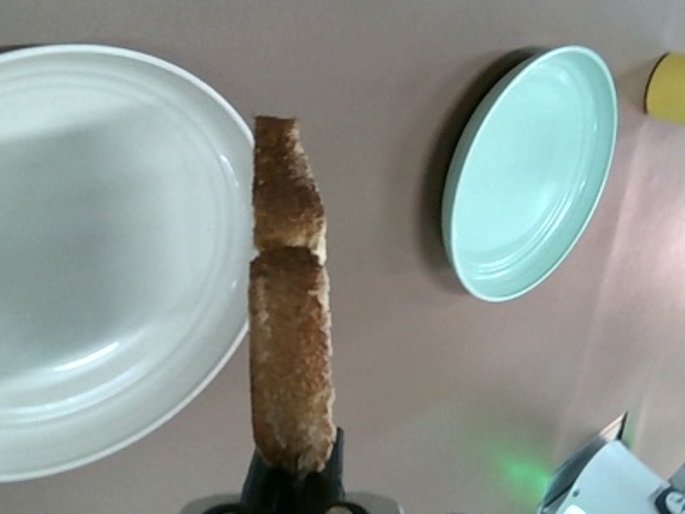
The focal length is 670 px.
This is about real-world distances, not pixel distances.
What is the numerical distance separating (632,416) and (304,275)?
37.99 inches

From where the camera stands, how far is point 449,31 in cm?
41.7

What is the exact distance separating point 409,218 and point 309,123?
0.121 m

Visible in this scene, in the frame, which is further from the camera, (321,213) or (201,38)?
(201,38)

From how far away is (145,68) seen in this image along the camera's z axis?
0.283 metres

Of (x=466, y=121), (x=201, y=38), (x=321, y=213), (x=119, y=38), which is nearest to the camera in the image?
(x=321, y=213)

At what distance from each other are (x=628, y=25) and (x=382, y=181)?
29.5cm

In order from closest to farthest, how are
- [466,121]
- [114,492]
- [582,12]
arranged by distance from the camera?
[114,492]
[466,121]
[582,12]

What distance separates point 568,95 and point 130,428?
395 millimetres

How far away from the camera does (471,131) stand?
0.447m

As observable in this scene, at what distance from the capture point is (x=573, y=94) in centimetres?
51.7

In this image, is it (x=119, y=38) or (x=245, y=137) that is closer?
(x=119, y=38)

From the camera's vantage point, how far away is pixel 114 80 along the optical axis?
281mm

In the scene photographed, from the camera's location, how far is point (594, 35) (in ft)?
1.734

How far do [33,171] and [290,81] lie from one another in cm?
14.1

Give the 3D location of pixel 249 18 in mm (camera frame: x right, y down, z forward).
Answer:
(-46, -118, 322)

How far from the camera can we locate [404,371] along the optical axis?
534 mm

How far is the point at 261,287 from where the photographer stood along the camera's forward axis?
0.140 metres

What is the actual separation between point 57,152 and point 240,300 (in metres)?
0.126

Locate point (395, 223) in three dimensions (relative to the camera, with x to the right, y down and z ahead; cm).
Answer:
(3.7, -2.3, 45.7)

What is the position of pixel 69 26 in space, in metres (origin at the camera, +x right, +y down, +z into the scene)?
(-0.113, -0.095, 0.270)

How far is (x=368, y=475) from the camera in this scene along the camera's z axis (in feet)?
1.831
